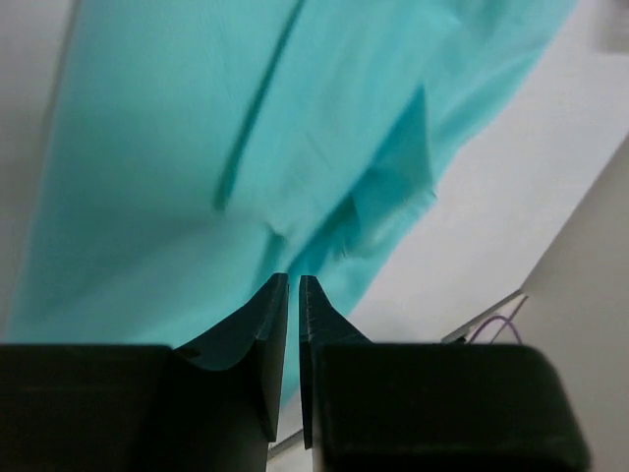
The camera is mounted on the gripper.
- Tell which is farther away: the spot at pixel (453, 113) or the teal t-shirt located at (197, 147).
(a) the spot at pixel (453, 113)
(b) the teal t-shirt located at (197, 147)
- (a) the spot at pixel (453, 113)
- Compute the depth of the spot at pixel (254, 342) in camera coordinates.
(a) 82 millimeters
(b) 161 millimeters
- (a) 82 millimeters
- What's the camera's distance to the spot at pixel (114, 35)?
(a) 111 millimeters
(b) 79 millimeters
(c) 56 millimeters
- (a) 111 millimeters
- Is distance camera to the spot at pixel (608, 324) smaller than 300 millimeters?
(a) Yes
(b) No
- (b) No
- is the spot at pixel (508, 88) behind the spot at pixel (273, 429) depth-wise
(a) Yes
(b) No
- (a) Yes
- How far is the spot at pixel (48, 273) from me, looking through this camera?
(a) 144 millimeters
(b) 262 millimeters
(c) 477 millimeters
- (a) 144 millimeters
